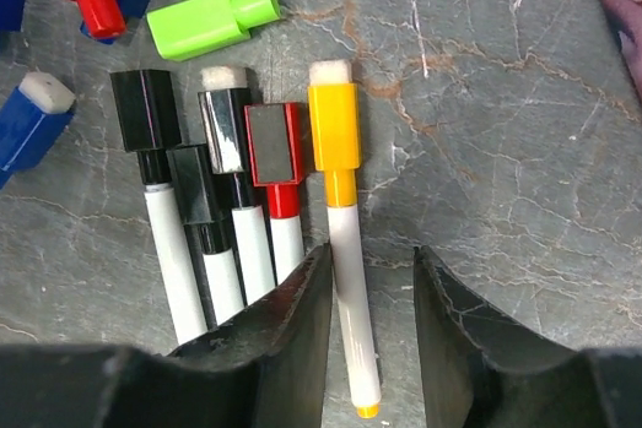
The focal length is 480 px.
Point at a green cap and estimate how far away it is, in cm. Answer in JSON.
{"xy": [188, 28], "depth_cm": 12.9}
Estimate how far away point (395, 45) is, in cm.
13.8
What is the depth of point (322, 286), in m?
0.11
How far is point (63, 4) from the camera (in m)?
0.14
